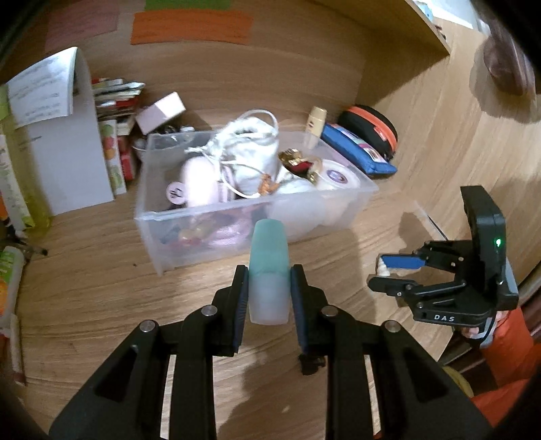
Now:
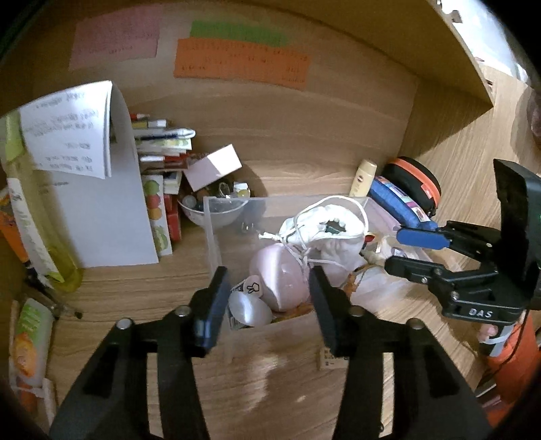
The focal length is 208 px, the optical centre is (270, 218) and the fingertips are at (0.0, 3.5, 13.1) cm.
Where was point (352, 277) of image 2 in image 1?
[272, 181]
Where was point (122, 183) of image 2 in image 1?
[83, 131]
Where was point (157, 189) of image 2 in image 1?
[111, 132]
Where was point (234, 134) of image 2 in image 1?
[184, 87]
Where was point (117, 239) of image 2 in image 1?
[80, 181]
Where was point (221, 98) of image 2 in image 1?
[171, 57]
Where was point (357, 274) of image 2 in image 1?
[282, 184]
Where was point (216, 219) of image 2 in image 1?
[161, 156]
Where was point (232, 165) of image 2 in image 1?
[177, 109]
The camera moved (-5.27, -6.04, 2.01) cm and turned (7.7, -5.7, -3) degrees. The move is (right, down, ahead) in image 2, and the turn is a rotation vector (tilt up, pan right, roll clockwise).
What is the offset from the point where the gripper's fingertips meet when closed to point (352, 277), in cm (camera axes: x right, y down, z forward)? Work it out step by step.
In image 1: (272, 181)
Lens distortion: too large to triangulate
Depth: about 16.0 cm
Right of the camera: about 6.9 cm
Down from the camera: about 4.9 cm
From the fingertips = (right, down, depth) - fingertips = (6.9, 4.9, 16.0) - (0.0, 3.5, 13.1) = (6.9, 1.4, 2.9) cm
Would the fingertips close on that exact spot? no
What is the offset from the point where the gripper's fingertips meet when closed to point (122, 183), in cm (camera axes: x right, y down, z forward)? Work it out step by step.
In image 1: (83, 131)
Lens distortion: too large to triangulate
Depth: about 16.4 cm
Right of the camera: about -14.4 cm
Down from the camera: about -3.4 cm
From the fingertips = (right, down, depth) - fingertips = (-14.4, -3.4, 16.4) - (0.0, 3.5, 13.1) = (-14.4, -6.9, 3.3) cm
Would the fingertips close on that exact spot? no
